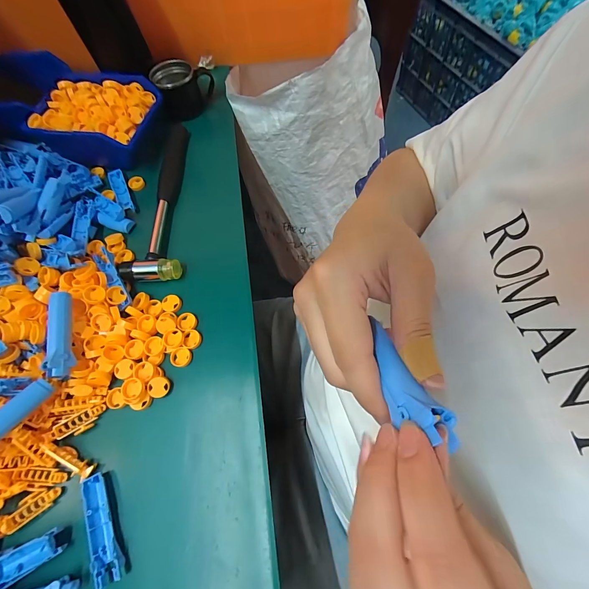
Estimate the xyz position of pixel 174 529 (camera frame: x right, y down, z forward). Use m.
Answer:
(-0.099, 0.194, 0.252)

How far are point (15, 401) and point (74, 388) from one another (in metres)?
0.04

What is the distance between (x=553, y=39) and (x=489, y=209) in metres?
0.12

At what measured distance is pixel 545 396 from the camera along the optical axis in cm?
16.3

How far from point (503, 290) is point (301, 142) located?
0.36 metres

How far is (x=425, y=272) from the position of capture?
0.16m

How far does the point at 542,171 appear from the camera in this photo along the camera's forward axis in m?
0.18

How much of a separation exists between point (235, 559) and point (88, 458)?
0.512ft

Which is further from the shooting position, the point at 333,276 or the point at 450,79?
the point at 450,79

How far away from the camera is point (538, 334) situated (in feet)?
0.54

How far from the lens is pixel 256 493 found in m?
0.26

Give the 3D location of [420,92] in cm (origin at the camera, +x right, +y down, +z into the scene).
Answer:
(56.2, -90.1, 136.3)

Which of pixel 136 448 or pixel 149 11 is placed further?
pixel 149 11

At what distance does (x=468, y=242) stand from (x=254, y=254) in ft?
2.32

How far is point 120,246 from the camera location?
1.185 ft

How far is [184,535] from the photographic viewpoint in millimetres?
250

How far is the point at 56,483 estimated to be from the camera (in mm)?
264

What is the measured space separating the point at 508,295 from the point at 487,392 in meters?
0.06

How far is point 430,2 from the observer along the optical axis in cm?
113.4

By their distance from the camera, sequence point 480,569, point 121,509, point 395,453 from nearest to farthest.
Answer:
point 480,569, point 395,453, point 121,509

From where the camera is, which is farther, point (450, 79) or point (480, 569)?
point (450, 79)

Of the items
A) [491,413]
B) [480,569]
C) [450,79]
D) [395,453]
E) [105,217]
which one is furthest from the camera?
[450,79]

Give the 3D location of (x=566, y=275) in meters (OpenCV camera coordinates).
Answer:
(0.139, -0.010, 0.156)
